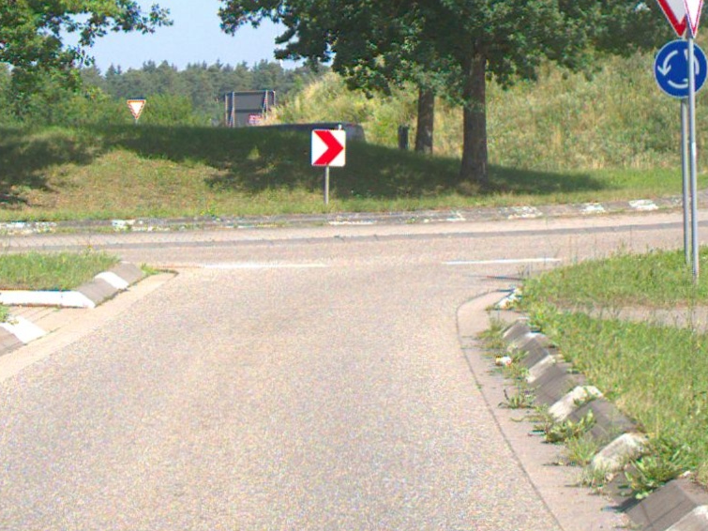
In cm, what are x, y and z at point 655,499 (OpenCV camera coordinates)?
(124, 96, 1334)

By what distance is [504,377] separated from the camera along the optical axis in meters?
20.7

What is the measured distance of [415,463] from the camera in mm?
15279

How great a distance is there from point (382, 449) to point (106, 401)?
3.22 meters

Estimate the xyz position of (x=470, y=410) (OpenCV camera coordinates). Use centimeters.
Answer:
(66, 81, 1827)

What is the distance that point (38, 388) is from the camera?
19.5 metres

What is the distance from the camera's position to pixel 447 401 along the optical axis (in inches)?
748

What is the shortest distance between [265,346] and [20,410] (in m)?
6.51

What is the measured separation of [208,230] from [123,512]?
2918 centimetres

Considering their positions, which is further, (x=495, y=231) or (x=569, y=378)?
(x=495, y=231)

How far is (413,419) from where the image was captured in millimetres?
17776

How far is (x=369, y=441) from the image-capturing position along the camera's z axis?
16360 millimetres

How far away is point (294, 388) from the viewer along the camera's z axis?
774 inches

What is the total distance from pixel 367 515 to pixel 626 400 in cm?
437

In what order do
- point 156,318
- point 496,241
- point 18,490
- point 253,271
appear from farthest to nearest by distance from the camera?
point 496,241 > point 253,271 > point 156,318 > point 18,490

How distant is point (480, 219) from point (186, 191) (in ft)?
15.1

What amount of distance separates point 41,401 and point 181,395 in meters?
0.99

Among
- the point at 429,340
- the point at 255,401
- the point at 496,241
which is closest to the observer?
the point at 255,401

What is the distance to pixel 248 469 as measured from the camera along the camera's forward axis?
1486 centimetres

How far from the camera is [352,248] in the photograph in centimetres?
4013

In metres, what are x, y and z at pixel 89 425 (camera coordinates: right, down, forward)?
(-1.42, 0.85, 17.16)

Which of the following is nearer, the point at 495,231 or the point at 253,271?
the point at 253,271

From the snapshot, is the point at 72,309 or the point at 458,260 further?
the point at 458,260
